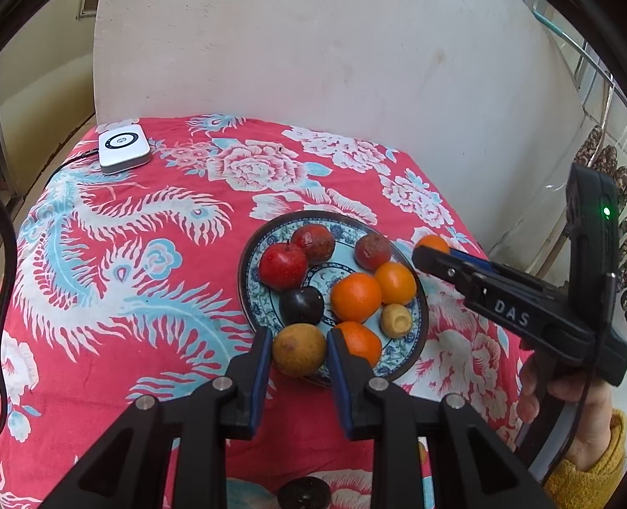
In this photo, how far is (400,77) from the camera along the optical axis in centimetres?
33.5

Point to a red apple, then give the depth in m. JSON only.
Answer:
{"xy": [283, 265], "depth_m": 0.153}

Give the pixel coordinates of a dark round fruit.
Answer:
(303, 496)

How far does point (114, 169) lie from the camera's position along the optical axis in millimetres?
193

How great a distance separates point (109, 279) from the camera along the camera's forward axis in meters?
0.135

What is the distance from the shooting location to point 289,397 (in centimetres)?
13.1

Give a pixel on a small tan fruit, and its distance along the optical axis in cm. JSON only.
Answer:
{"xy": [396, 320], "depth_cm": 16.4}

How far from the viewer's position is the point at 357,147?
39.6 centimetres

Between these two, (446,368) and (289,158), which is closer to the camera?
(446,368)

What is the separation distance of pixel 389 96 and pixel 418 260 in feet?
1.089

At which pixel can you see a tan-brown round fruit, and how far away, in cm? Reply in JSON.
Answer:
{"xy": [299, 349], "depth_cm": 10.6}

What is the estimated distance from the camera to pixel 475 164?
0.528m

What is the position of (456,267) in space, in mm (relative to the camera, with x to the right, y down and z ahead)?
(94, 7, 149)

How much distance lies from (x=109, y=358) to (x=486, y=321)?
13.23 inches

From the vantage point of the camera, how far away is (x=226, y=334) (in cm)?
14.4

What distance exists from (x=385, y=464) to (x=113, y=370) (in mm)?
146

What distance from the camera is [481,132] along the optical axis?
0.452 metres

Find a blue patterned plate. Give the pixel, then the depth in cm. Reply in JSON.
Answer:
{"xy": [419, 314], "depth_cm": 18.9}

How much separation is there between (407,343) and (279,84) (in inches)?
14.15

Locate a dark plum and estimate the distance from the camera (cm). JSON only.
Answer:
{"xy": [301, 305], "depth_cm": 14.6}

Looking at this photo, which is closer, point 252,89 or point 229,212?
point 229,212

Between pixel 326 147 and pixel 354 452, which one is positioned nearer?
pixel 354 452

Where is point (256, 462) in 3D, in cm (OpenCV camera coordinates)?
(-2.8, 11.0, 10.0)
